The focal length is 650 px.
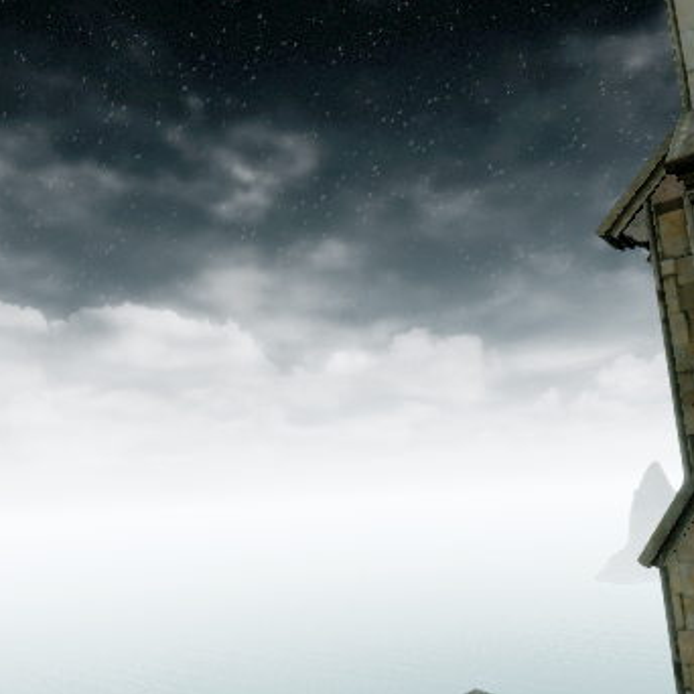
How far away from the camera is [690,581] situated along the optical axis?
8275 mm

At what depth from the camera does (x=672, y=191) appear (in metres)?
9.22

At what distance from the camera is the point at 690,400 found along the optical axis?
8.62m

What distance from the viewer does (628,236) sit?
9.62 m

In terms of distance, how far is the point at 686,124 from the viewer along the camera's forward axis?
8584mm

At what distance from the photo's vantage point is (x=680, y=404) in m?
8.69

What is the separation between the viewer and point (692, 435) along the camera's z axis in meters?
8.54

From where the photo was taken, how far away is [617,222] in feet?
31.5

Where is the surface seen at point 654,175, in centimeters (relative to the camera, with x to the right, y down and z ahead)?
(448, -246, 935)

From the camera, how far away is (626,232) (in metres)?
9.60
